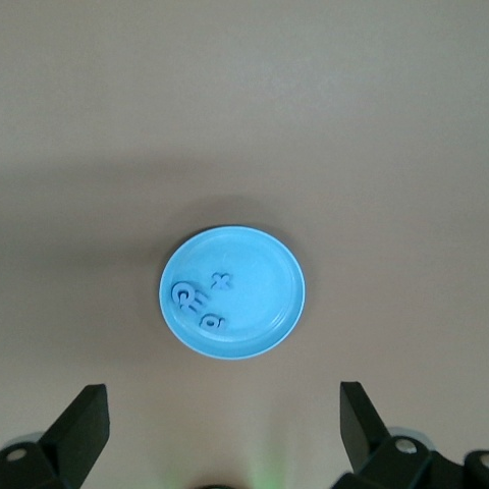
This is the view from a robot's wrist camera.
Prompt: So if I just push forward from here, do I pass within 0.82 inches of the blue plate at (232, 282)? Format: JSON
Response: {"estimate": false}

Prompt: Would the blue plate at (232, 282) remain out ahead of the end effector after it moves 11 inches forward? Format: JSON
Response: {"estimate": true}

